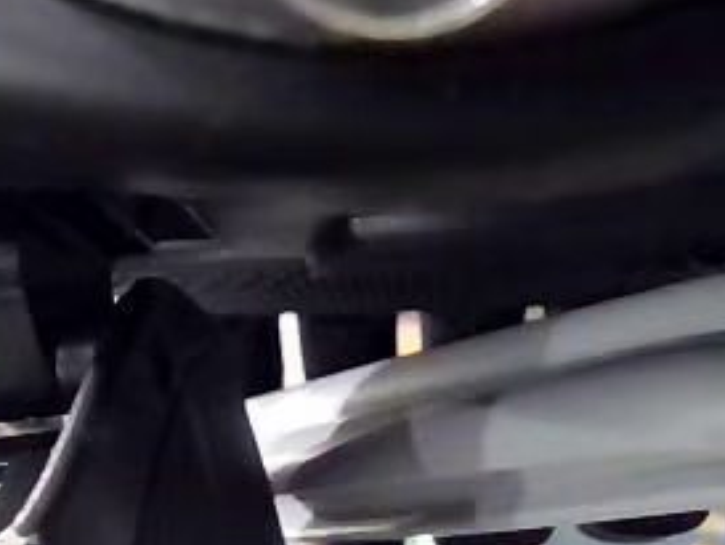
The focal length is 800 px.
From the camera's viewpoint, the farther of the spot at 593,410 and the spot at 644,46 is the spot at 593,410.
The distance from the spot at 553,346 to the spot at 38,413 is 5.2 cm.
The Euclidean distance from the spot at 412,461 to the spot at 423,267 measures 2.7 cm.
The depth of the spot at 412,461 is 9.0 cm.
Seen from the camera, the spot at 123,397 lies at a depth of 5.9 cm.
